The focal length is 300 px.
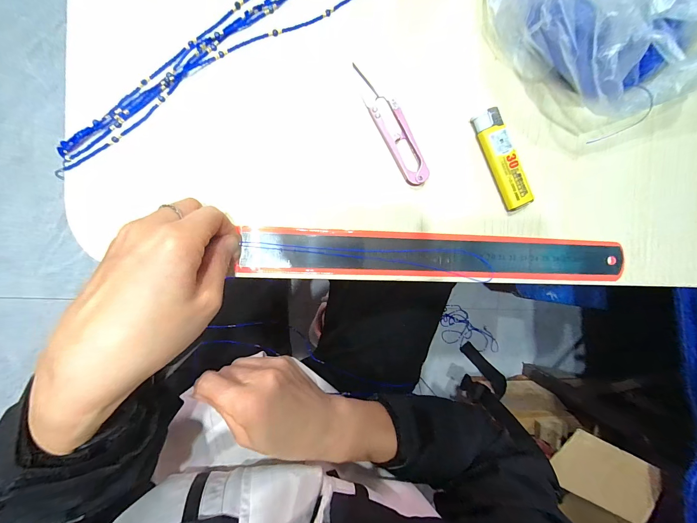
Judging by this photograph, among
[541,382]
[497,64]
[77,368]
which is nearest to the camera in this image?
[77,368]

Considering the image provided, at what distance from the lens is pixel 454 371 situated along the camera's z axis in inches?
30.75

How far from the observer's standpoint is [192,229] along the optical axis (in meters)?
0.167

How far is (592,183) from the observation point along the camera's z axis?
0.845 ft

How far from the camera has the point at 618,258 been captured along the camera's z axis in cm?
26.1

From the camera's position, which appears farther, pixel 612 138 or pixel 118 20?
pixel 612 138

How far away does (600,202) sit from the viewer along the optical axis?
0.862 ft

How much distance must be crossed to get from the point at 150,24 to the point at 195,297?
208mm

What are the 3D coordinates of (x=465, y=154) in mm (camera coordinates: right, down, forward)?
(94, -87, 243)

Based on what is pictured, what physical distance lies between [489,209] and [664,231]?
0.165 meters

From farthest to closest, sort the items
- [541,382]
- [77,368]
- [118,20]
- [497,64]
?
[541,382]
[497,64]
[118,20]
[77,368]

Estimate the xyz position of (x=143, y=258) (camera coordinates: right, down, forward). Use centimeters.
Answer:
(-10.4, -0.1, 15.3)

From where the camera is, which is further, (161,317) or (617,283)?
(617,283)

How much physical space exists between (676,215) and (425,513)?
334mm

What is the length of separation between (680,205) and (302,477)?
0.403 meters

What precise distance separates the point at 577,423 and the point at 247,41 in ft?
3.090

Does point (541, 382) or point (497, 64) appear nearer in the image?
point (497, 64)

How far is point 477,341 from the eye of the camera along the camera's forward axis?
0.782 meters

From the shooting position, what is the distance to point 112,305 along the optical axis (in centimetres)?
14.6

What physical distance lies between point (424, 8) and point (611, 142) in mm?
194

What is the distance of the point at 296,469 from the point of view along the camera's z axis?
0.809 feet

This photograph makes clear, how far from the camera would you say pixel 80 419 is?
5.62 inches

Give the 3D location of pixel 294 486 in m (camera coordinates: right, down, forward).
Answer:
(-0.042, 0.173, 0.232)
